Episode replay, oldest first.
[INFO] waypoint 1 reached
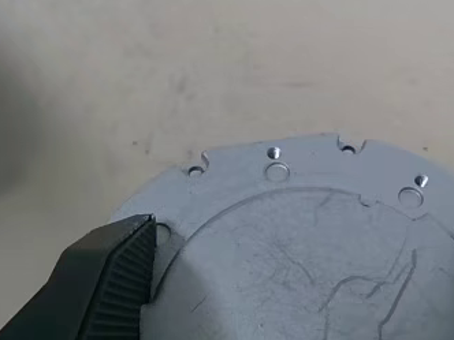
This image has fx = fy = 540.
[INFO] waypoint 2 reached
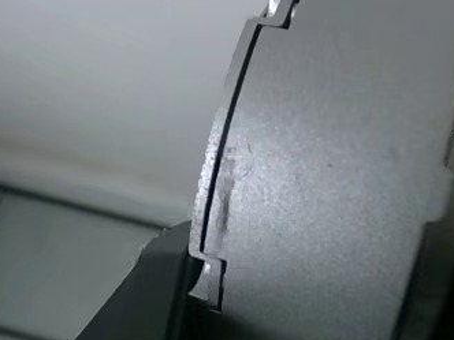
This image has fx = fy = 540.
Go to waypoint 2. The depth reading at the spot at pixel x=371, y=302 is 6.4cm.
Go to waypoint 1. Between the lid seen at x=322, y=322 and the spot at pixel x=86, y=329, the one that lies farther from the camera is the lid seen at x=322, y=322.
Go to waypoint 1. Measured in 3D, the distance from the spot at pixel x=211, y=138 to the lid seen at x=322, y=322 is 7.9cm.
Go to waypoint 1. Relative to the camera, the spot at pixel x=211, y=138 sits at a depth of 15.6cm.
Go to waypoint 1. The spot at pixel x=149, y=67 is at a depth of 17.1cm.
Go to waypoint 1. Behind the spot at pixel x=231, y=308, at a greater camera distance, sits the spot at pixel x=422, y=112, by 6.5cm.
